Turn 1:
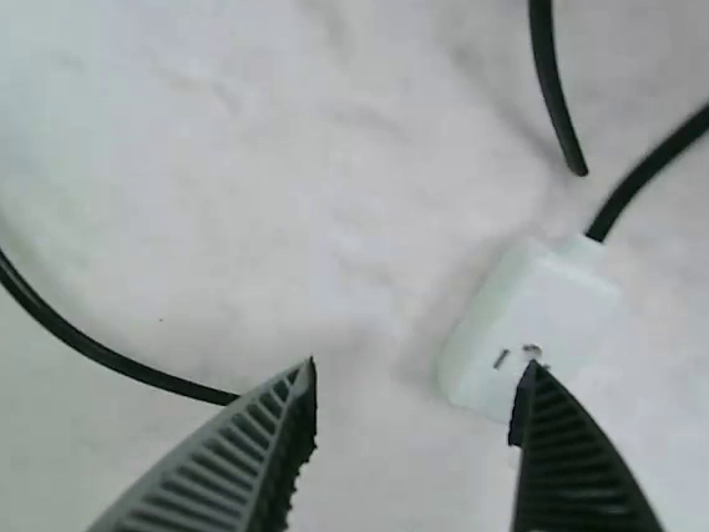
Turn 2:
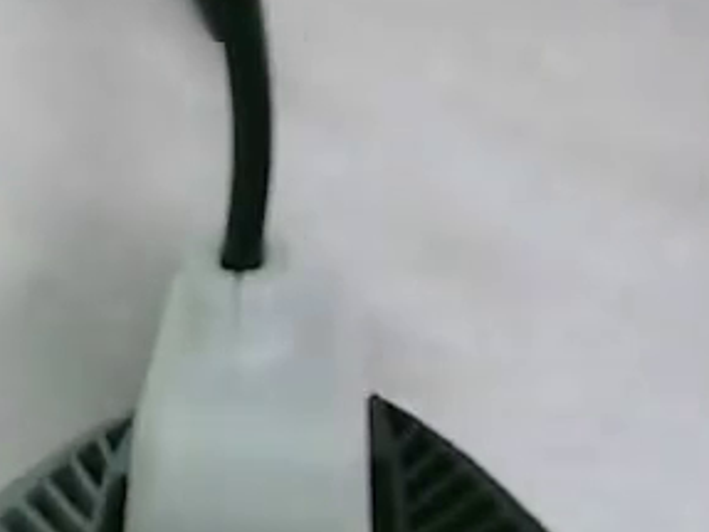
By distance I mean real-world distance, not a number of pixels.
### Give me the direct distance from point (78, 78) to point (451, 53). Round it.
It's about 4 cm.

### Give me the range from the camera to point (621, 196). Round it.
The depth is 12 cm.

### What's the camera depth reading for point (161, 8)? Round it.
Roughly 10 cm from the viewpoint.

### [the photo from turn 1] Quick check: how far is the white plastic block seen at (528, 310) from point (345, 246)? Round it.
Around 6 cm, point to point.

